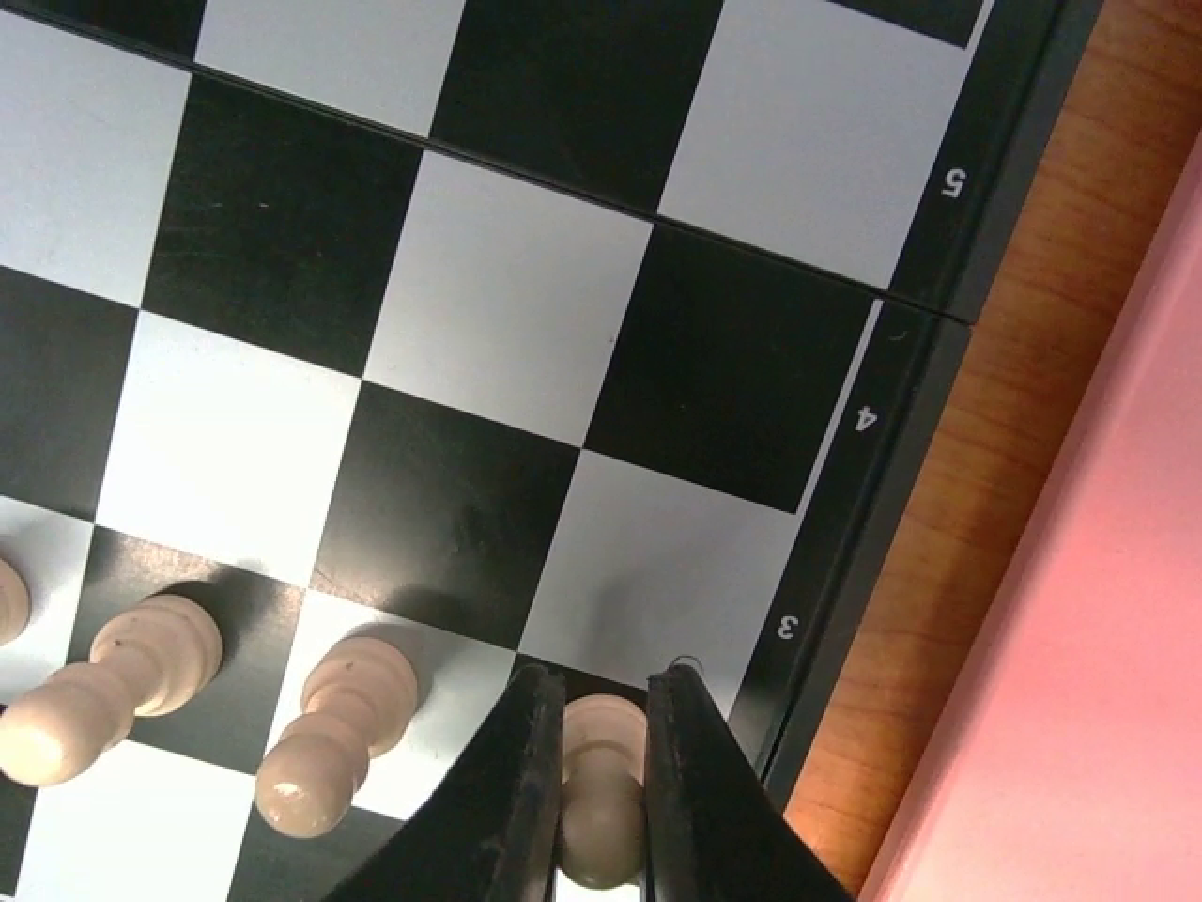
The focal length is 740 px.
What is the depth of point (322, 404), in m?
0.101
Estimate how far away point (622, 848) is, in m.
0.085
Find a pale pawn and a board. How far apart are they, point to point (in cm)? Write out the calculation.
Pale pawn: at (361, 690), depth ≈ 9.7 cm
Board: at (498, 339), depth ≈ 10.0 cm
Offset across the image ≈ 5.0 cm
Depth offset = 10.0 - 9.7 = 0.3 cm
Straight-line distance = √(offset across the image² + depth offset²) = √(5.0² + 0.3²) = 5.0 cm
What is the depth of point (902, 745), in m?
0.127
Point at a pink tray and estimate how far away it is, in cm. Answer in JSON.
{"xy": [1058, 784], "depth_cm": 12.4}
